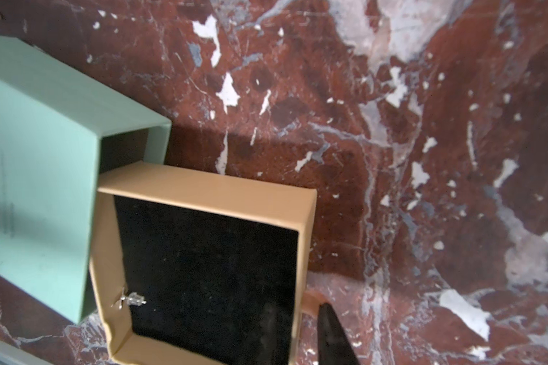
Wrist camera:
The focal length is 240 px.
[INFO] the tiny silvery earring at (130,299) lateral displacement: Left by 7.9 cm.
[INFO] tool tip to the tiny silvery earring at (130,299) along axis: 1.6 cm.
